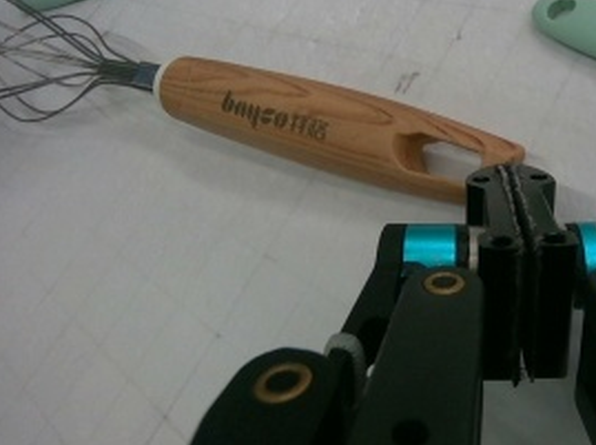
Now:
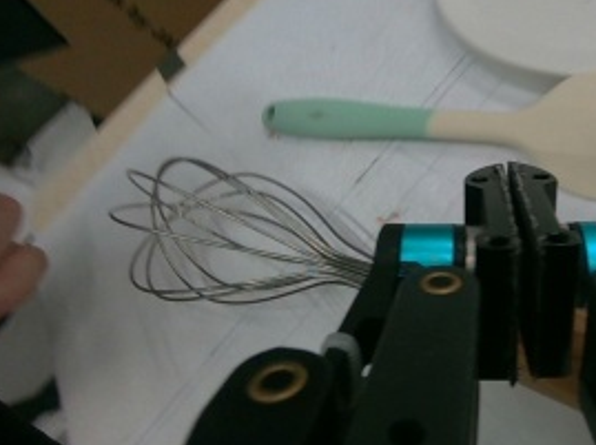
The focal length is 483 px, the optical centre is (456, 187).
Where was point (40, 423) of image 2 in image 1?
out of view
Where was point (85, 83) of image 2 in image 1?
out of view
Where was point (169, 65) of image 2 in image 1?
out of view
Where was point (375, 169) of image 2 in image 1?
[98, 12]
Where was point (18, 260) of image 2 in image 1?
out of view
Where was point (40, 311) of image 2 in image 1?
out of view
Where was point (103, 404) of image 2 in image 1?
out of view
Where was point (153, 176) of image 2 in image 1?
out of view
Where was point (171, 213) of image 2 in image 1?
out of view
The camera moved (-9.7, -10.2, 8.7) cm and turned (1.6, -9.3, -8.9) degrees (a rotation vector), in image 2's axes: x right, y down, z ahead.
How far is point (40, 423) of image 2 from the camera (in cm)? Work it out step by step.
Same point in image 1: out of view, so can't triangulate
Estimated depth ≈ 20.1 cm
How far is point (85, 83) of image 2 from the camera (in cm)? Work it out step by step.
Same point in image 1: out of view, so can't triangulate
Estimated depth ≈ 145.4 cm
